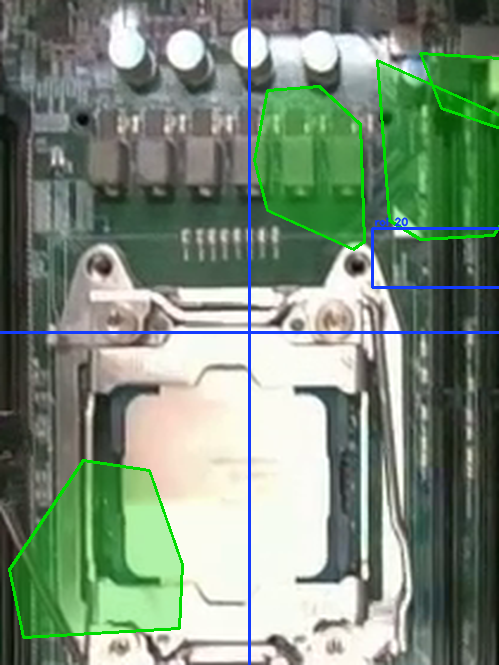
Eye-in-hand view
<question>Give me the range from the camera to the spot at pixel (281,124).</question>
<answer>207 millimeters</answer>
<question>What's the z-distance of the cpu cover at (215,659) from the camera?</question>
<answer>199 millimeters</answer>
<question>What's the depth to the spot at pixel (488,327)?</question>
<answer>201 millimeters</answer>
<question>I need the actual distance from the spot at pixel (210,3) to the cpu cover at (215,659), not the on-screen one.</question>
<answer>142 millimeters</answer>
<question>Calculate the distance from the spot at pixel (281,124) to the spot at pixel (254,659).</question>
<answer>115 millimeters</answer>
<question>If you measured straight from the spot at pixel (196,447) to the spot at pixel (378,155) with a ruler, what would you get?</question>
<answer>74 millimeters</answer>
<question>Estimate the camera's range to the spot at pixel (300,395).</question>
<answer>198 millimeters</answer>
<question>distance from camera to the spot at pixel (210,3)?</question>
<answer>212 millimeters</answer>
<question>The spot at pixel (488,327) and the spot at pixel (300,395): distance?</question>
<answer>44 millimeters</answer>
